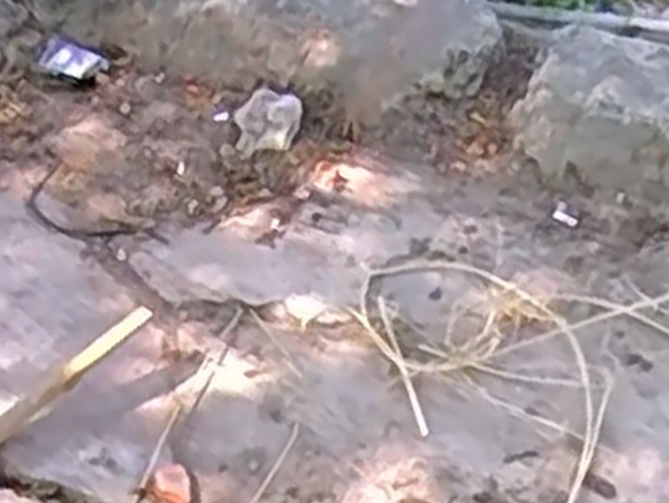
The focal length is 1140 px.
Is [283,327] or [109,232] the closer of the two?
[283,327]

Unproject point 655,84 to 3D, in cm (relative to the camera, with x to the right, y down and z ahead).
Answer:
(43.7, -22.8, 160.7)

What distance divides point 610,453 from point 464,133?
598 mm

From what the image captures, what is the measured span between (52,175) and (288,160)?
0.342m

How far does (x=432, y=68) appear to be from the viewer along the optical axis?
1.705 metres

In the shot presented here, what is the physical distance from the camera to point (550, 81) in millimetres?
1656

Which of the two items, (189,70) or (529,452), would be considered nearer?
(529,452)

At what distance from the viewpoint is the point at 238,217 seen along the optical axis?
1.530 m

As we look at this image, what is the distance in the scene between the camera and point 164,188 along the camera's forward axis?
5.218ft

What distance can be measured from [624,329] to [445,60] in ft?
1.765

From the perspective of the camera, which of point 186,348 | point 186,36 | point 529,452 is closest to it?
point 529,452

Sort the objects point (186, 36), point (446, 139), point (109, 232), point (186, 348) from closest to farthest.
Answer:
1. point (186, 348)
2. point (109, 232)
3. point (446, 139)
4. point (186, 36)

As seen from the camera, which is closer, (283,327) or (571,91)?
(283,327)

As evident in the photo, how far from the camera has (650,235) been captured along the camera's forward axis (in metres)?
1.504

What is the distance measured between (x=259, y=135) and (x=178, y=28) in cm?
32.6

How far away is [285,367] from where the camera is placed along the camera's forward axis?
1.321m

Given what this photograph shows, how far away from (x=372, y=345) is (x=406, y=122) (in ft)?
1.486

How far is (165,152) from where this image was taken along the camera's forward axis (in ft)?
5.414

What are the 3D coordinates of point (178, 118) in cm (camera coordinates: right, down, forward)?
(-23.7, -20.2, 172.3)

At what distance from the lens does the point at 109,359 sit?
1.287 m

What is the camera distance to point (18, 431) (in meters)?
1.185

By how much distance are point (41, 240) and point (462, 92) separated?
2.173 ft

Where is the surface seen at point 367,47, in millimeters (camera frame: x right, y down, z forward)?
(50, -308, 1734)
